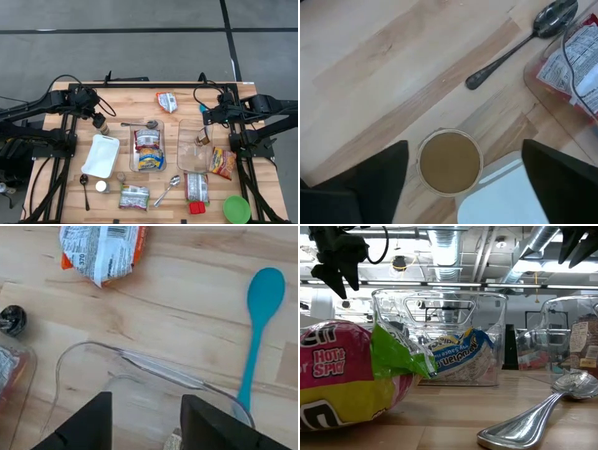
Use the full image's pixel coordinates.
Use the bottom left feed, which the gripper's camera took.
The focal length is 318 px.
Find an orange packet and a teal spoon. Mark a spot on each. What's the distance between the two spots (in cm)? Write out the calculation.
Orange packet: pixel (101, 231), depth: about 37.0 cm
Teal spoon: pixel (260, 322), depth: about 33.8 cm
Difference across the image: about 20.3 cm
Depth difference = 37.0 - 33.8 = 3.2 cm
Straight-line distance = sqrt(difference across the image^2 + depth difference^2) = sqrt(20.3^2 + 3.2^2) = 20.6 cm
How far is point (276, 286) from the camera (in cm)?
33.3
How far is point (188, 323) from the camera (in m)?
0.362
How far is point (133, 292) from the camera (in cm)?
38.9
